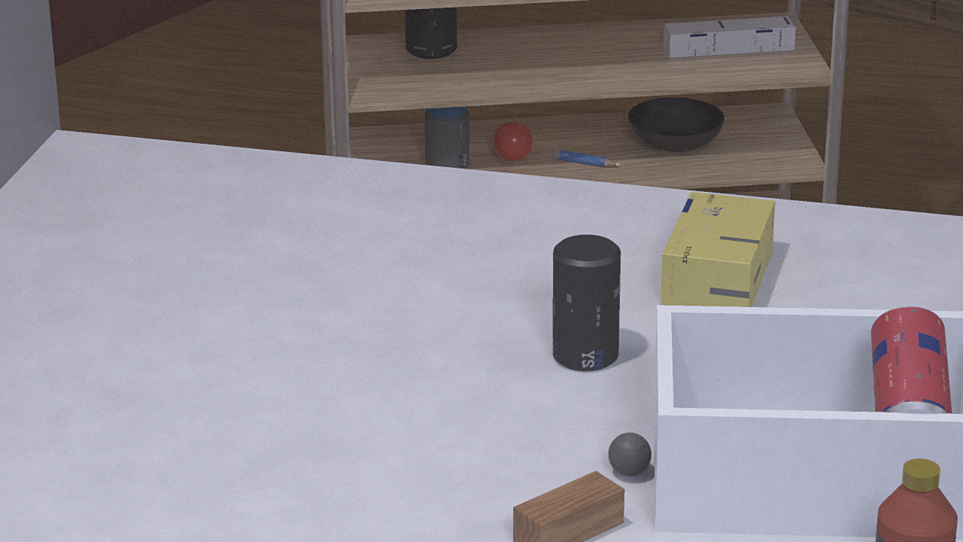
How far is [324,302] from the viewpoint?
102.29 inches

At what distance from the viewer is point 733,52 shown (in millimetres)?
3626

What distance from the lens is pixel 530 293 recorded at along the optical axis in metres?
2.614

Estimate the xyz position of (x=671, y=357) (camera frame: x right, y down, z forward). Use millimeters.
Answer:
(171, 78, 2247)

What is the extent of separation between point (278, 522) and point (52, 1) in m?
2.664

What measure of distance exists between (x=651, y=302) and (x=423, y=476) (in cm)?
40.5

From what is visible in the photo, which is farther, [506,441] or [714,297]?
[714,297]

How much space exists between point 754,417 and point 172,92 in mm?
2672

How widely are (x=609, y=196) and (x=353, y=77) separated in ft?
2.743

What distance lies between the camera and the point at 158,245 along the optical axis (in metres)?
2.718

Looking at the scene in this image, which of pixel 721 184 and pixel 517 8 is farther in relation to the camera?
pixel 517 8

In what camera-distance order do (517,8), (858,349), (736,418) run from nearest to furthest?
1. (736,418)
2. (858,349)
3. (517,8)

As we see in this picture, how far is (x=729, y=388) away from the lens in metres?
2.357

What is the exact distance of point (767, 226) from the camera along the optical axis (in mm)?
2631

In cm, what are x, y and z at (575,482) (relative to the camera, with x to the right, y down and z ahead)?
(8.4, 18.7, 221.6)

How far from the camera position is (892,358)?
86.50 inches

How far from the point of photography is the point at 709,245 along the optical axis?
2.572 m
